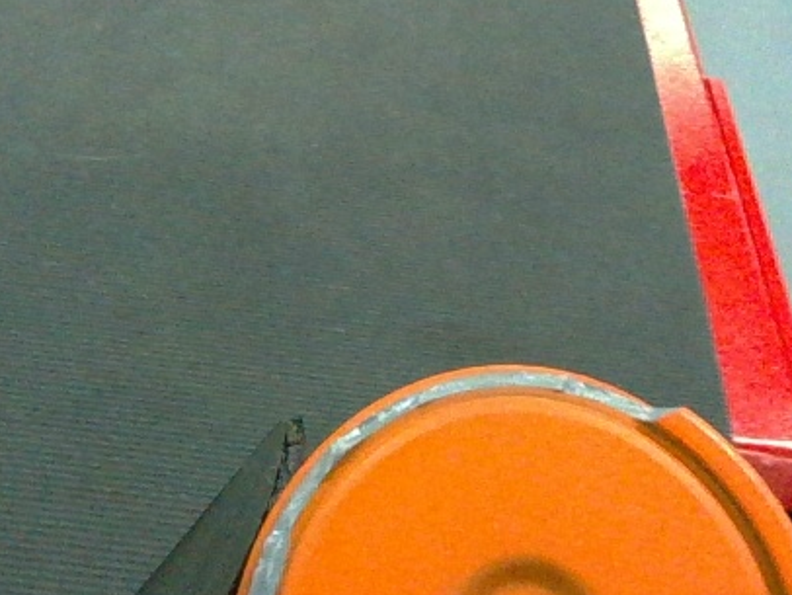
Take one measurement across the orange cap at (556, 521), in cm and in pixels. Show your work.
Actual span ≈ 4.5 cm
Edge pixels: (264, 521), (791, 521)
Apparent span = 791 − 264 = 527 px
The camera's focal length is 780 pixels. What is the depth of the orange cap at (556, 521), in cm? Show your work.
Distance = focal length × actual span ÷ apparent span = 780 × 4.5 ÷ 527 = 6.7 cm
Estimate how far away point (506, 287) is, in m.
0.308
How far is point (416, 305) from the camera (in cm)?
29.8
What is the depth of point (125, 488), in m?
0.243
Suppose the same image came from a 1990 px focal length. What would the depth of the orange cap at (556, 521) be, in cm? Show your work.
Distance = focal length × actual span ÷ apparent span = 1990 × 4.5 ÷ 527 = 17.0 cm
